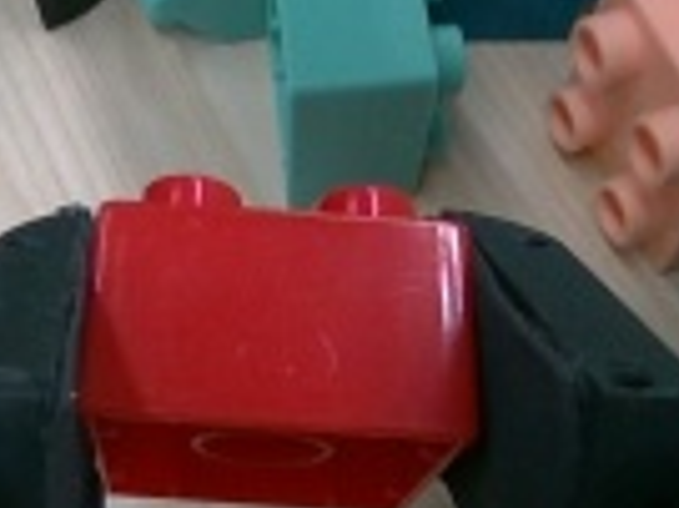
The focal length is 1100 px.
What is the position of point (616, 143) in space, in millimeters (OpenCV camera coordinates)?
(38, -16, 160)

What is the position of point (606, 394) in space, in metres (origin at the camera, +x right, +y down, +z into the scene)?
(0.017, 0.009, 0.075)

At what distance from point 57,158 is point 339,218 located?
0.085 meters

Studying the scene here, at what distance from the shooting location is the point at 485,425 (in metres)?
0.092

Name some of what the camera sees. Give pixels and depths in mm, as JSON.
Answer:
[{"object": "red brick", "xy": [274, 354], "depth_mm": 89}]

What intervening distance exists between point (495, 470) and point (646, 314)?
0.077 m

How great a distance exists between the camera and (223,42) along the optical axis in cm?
17.8

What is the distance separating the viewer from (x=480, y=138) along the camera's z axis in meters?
0.172

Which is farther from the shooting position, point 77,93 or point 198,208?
point 77,93

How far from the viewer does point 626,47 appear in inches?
5.76

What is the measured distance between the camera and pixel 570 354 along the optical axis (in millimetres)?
80

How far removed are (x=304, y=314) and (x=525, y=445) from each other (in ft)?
0.066

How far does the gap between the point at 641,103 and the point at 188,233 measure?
0.080 m

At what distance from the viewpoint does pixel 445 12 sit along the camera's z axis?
0.564ft

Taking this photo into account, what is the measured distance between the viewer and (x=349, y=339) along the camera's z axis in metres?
0.091

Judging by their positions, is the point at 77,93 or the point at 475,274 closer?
the point at 475,274

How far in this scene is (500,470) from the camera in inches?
3.52
